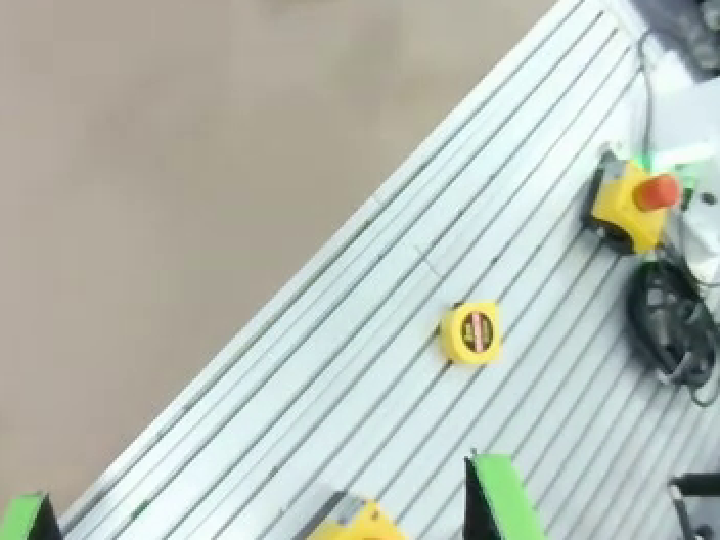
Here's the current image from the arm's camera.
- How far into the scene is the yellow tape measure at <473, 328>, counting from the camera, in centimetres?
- around 69.4 centimetres
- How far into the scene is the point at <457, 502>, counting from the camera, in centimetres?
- around 68.3 centimetres
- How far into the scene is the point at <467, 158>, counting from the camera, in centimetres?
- around 74.8 centimetres
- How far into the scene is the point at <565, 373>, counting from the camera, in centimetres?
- around 77.4 centimetres
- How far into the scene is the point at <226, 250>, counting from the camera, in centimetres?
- around 46.0 centimetres
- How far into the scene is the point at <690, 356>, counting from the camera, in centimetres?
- around 82.9 centimetres
